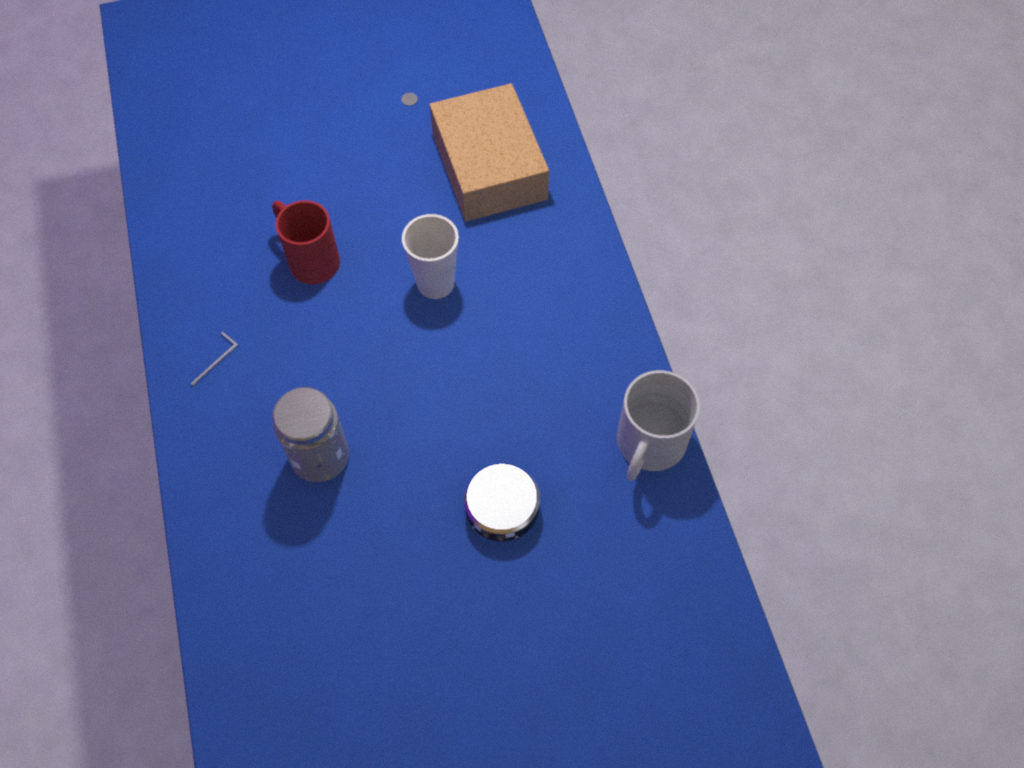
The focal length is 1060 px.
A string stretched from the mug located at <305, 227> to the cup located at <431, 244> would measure 17 cm.
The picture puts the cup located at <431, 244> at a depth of 132 cm.
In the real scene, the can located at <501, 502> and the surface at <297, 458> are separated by 23 cm, point to point.
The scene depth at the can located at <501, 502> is 118 cm.
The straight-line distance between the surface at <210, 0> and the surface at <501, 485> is 90 cm.
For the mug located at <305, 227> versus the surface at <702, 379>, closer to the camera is the mug located at <305, 227>.
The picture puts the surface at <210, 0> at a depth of 158 cm.
